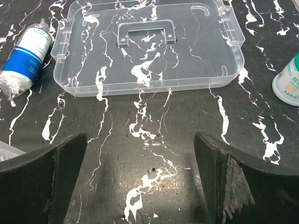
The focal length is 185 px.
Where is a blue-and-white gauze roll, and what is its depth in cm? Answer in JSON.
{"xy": [25, 59], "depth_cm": 22.1}
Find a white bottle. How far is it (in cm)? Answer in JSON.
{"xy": [289, 79], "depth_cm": 18.6}
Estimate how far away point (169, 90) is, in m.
0.221
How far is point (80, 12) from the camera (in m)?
0.297
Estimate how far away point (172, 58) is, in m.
0.244
